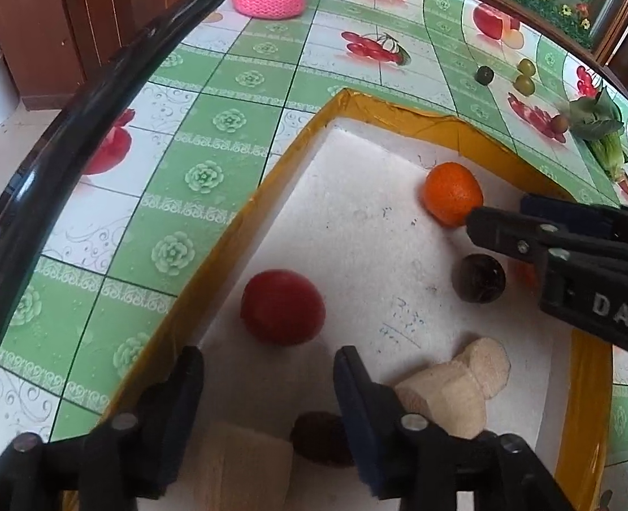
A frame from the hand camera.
Q: Can you tell how far the red fruit at (x=282, y=308) is from the camera? Answer in centimeters.
A: 12.0 cm
Q: Give the depth of pixel (x=280, y=257) relative to the camera. Answer in centimeters.
A: 15.8 cm
Q: Tell me how far into the scene pixel (x=74, y=258) sits, measured from the camera. Answer in centimeters.
A: 13.7 cm
Q: The white foam tray at (x=273, y=192) is how far from the camera? Answer in centimeters.
A: 14.5 cm
Q: Report the depth difference of pixel (x=252, y=75) with respect to pixel (x=78, y=270). Answer in centimeters.
A: 9.2 cm
Q: Need to know the nearer one: pixel (x=156, y=101) or pixel (x=259, y=455).
A: pixel (x=259, y=455)
